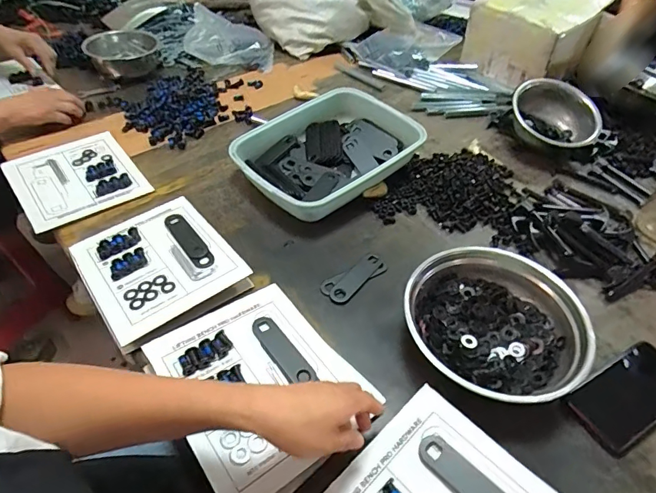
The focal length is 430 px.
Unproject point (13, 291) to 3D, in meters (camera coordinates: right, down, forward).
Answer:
(-1.055, 0.149, 1.432)

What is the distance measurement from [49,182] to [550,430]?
2.788ft

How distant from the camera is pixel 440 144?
920mm

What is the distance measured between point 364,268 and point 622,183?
0.577m

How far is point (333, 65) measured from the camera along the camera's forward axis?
3.761 ft

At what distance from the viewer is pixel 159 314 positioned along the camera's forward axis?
0.553 m

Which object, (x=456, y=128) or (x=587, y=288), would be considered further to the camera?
(x=456, y=128)

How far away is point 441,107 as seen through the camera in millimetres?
1016

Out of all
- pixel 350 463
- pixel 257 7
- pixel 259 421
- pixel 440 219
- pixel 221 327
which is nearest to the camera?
pixel 259 421

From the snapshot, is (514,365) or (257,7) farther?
(257,7)

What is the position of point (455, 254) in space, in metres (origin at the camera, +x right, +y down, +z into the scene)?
(0.176, 0.011, 0.591)

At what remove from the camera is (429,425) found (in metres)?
0.449

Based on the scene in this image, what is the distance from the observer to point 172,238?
2.118ft

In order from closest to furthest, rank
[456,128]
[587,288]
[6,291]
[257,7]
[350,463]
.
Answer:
[350,463], [587,288], [456,128], [257,7], [6,291]

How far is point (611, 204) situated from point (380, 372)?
1.900ft

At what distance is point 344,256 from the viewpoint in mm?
664

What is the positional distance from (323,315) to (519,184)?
48.5cm

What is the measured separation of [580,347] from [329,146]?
533 mm

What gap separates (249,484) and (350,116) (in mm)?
693

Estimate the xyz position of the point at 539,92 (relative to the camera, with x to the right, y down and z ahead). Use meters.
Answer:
(0.444, -0.323, 0.897)

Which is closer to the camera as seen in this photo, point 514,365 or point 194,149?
point 514,365

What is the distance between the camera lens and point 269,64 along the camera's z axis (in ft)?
3.811

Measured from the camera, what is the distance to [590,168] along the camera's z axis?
0.862 metres
